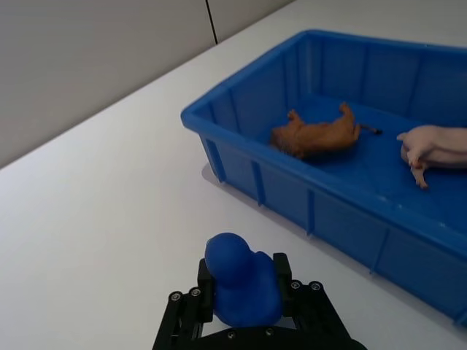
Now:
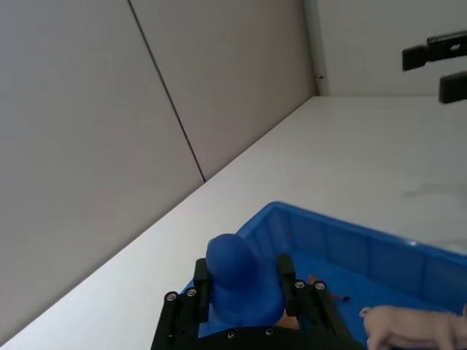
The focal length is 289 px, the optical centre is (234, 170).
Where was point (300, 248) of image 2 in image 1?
[328, 91]
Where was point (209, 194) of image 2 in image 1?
[221, 53]
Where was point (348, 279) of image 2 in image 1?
[381, 117]
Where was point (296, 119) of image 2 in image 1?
out of view
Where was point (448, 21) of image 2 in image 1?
out of view
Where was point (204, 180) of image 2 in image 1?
[216, 42]
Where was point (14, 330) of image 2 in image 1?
[12, 159]
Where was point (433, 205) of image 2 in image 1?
out of view
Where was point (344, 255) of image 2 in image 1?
[383, 88]
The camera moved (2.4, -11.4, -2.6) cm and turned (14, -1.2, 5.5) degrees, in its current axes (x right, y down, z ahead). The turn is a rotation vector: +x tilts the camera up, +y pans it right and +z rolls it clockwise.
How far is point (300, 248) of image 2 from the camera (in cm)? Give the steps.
Match in image 1: (328, 91)
Lens distortion: small
Corrected for the turn = (328, 91) rotated by (-14, 1.2, -5.5) degrees = (327, 155)
Parallax in y = 155 − 248 = -93 px
Pixels from centre = 155 − 170 = -15 px
Depth = (focal length × move down − pixels from centre × move ahead) ÷ parallax = (289 × (-11.4) − (-15) × (-2.6)) ÷ (-93) = (-3294.6 − 39) ÷ (-93) = -3333.6 ÷ (-93) = 35.8 cm
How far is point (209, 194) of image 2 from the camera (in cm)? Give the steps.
Match in image 1: (221, 53)
Lens distortion: small
Corrected for the turn = (221, 53) rotated by (-14, 1.2, -5.5) degrees = (221, 131)
Parallax in y = 131 − 194 = -63 px
Pixels from centre = 131 − 170 = -39 px
Depth = (focal length × move down − pixels from centre × move ahead) ÷ parallax = (289 × (-11.4) − (-39) × (-2.6)) ÷ (-63) = (-3294.6 − 101.4) ÷ (-63) = -3396 ÷ (-63) = 53.9 cm
